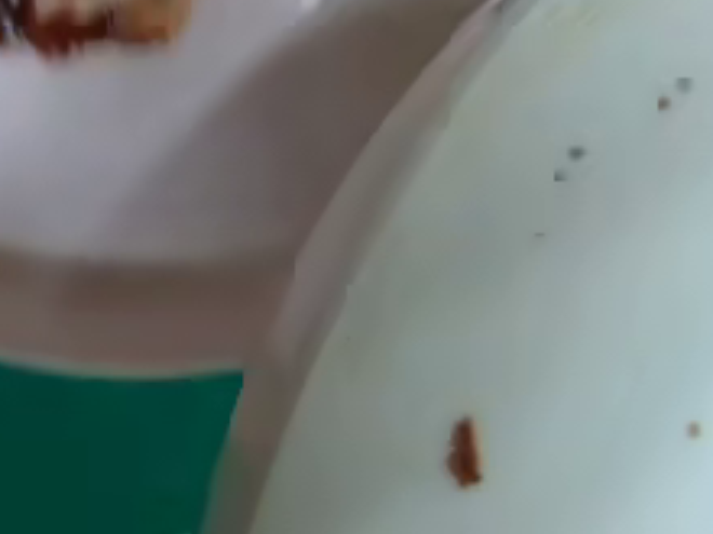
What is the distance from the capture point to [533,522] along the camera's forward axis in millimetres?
114

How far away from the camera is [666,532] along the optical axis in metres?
0.12

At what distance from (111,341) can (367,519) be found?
0.292 ft

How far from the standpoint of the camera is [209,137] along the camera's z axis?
0.19m

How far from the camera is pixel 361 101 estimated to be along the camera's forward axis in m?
0.19

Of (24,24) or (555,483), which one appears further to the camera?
(24,24)

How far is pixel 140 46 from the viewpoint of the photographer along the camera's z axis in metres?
0.18

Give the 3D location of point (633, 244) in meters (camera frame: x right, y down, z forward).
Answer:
(0.027, -0.002, 0.112)

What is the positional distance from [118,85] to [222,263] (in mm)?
37

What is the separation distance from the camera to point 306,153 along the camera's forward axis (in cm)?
18.9

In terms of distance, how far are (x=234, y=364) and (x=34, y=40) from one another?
67 mm

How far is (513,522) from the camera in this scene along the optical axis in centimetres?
11.3

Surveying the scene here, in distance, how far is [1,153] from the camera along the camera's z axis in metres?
0.18

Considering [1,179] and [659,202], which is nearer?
[659,202]

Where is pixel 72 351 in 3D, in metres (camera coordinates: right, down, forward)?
(-0.049, 0.015, 0.177)

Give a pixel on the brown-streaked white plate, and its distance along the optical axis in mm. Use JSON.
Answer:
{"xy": [131, 76], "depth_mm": 182}

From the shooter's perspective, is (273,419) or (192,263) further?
(192,263)

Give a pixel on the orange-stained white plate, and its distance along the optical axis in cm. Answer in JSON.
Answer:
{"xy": [711, 367], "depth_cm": 12.2}

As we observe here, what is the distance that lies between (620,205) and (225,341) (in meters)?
0.09
